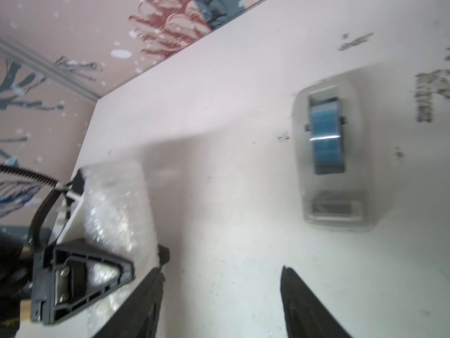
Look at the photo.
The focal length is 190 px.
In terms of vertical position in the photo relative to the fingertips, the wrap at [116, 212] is further up.
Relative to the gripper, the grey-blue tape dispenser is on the right.
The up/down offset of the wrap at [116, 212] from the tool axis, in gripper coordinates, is 0.04m down.
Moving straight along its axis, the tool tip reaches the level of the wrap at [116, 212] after 0.09m.
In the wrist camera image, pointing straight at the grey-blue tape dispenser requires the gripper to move up.
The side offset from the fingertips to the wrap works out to 0.11m left.
